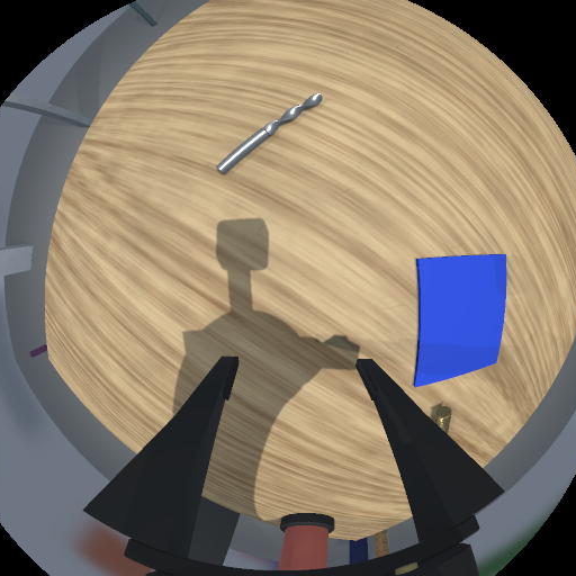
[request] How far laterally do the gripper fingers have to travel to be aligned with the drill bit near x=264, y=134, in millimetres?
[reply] 21 millimetres left
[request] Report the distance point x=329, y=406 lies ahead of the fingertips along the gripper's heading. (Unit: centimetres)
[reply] 3.0 centimetres
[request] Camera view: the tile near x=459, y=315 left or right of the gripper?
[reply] right
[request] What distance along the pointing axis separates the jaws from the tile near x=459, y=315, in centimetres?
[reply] 2.3 centimetres
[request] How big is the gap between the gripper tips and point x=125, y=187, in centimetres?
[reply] 21.2 centimetres
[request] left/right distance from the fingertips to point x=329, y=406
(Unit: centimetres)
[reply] 3.2 centimetres right
